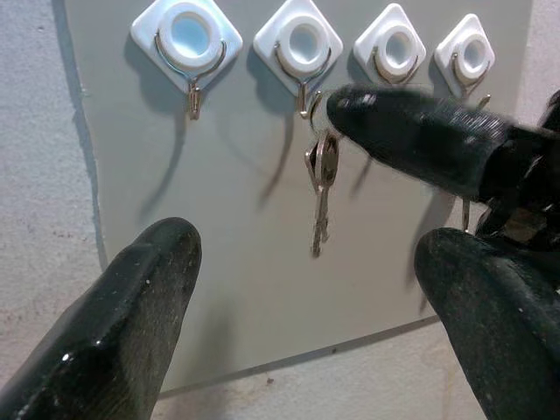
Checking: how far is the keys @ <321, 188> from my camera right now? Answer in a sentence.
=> The distance between the lens and the keys @ <321, 188> is 0.203 metres.
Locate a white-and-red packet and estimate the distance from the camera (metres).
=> I can't answer that: there isn't a white-and-red packet in the photo.
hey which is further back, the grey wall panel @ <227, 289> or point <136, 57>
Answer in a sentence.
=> Ranking the grey wall panel @ <227, 289> and point <136, 57> by depth, the farther comes out as the grey wall panel @ <227, 289>.
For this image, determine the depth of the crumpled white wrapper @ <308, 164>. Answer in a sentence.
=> This image doesn't seem to have a crumpled white wrapper in it.
